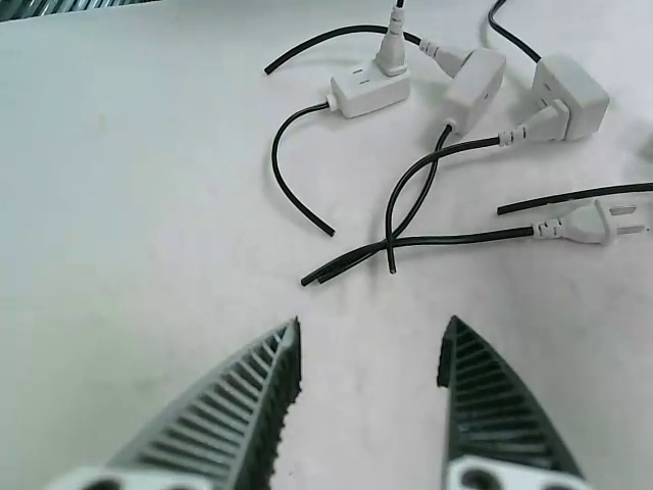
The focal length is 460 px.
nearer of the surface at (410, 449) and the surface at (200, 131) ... The surface at (410, 449).
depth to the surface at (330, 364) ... 229mm.
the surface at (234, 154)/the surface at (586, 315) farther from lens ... The surface at (234, 154).
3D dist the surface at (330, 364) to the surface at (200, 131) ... 195mm.
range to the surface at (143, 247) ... 282mm.
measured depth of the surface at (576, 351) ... 216mm.
